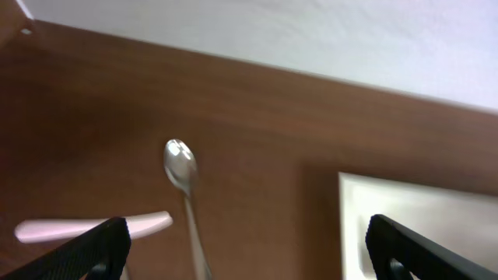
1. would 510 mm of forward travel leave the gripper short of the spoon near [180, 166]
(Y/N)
N
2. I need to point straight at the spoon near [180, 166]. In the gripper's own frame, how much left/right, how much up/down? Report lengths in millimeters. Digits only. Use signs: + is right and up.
[-95, -112]
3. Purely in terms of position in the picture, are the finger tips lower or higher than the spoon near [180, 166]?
lower
